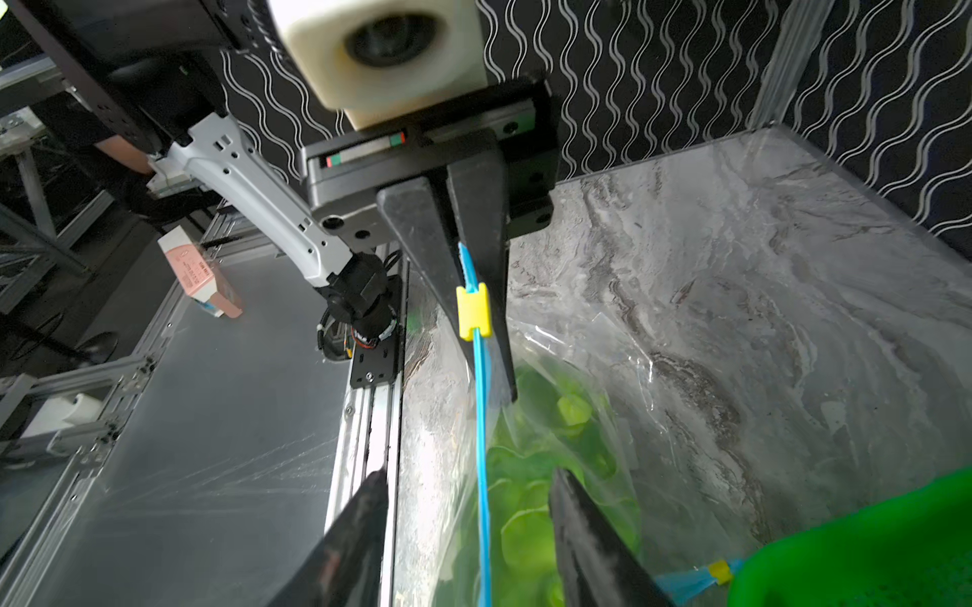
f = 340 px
Operator: Which way should you move, and how far in each direction, so you point directly at the green basket at <855, 549>?
Robot: Right by 0.272 m, then down by 0.170 m.
Operator: Along the tool's pointing axis, how far past the tip is the green basket at <855, 549>?
Robot: About 0.082 m.
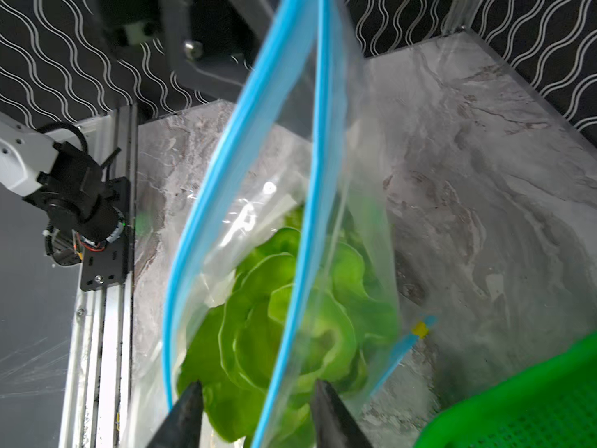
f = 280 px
Operator: Which way should you move, and how far in each direction, so you point directly at the green basket at <532, 435>?
Robot: Right by 0.275 m, then down by 0.201 m.
Operator: Along the tool's pointing axis, how far past the tip is the green basket at <532, 435>?
Robot: About 0.109 m.
